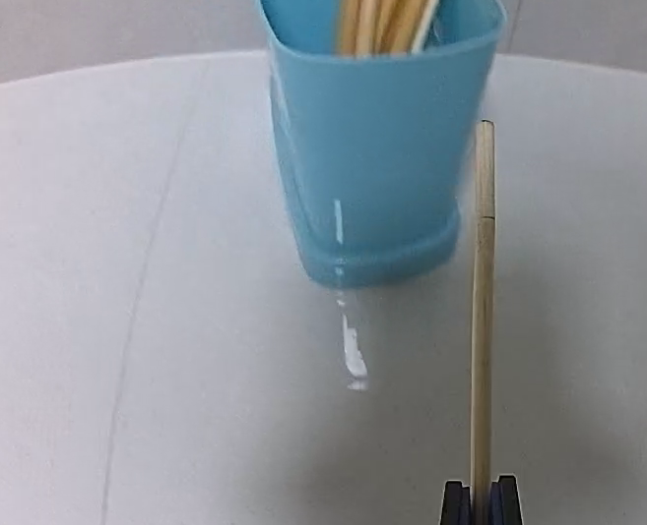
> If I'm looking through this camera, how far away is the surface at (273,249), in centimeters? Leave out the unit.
29.9
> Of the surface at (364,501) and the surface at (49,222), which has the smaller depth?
surface at (364,501)
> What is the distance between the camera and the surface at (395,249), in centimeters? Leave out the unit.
27.5
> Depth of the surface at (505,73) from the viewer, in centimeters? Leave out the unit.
36.5
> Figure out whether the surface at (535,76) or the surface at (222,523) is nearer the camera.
surface at (222,523)
